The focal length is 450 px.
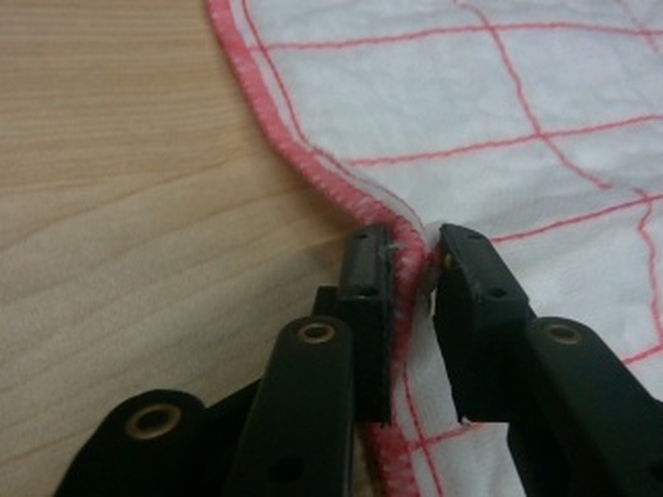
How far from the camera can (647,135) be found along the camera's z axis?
171mm

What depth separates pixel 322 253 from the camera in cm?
11.9

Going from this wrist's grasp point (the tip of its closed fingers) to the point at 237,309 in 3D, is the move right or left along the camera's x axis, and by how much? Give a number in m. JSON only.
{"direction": "left", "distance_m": 0.042}

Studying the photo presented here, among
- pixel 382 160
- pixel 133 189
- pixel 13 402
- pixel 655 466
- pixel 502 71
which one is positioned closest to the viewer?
pixel 655 466

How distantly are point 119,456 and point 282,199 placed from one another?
8.0 centimetres

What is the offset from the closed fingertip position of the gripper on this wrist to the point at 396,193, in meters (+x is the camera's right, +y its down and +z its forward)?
(-0.001, -0.023, 0.015)

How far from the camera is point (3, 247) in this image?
0.11 m

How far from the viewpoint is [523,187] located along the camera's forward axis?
14.6 cm

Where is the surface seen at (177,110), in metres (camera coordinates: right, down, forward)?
(-0.043, -0.039, 0.131)

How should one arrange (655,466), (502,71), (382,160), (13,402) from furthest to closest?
(502,71) → (382,160) → (13,402) → (655,466)

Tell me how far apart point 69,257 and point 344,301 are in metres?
0.07

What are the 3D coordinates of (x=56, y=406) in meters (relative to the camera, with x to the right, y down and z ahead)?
(-0.054, 0.032, 0.094)

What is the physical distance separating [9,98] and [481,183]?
13.4 cm

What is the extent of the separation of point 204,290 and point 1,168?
0.187 ft

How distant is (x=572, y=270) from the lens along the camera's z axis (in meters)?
0.13

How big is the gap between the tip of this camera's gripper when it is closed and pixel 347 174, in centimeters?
3.2

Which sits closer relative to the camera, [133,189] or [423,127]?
[133,189]

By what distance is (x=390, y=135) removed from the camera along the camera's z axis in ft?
0.47

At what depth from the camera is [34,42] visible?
0.434 ft

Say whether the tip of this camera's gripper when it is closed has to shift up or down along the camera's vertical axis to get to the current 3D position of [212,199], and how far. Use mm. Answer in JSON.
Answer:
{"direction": "up", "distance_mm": 20}

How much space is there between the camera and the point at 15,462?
3.50 inches

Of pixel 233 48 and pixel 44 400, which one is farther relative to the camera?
pixel 233 48

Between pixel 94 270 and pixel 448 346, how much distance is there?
81 mm

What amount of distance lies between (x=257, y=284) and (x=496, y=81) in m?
0.12

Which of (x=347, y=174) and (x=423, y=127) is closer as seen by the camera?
(x=347, y=174)

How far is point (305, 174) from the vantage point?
12.8 cm

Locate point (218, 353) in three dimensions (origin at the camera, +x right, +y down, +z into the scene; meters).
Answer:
(-0.025, 0.024, 0.104)
